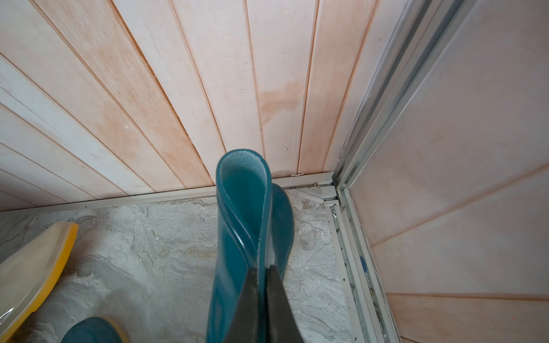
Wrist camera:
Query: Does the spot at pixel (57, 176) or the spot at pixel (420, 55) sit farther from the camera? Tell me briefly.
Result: The spot at pixel (57, 176).
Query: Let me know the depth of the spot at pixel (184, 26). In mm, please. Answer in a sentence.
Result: That's 185 mm.
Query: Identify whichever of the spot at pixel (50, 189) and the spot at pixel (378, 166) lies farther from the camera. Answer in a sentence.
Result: The spot at pixel (50, 189) is more distant.
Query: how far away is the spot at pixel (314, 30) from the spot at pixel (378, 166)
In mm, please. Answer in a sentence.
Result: I'd say 213 mm.
